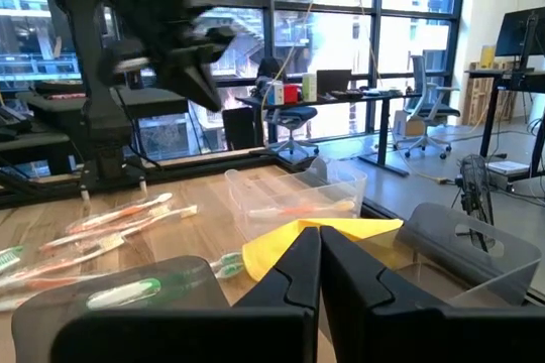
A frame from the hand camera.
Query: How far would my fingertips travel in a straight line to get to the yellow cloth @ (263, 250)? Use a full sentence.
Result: The yellow cloth @ (263, 250) sits 28.7 cm from the gripper's fingertips.
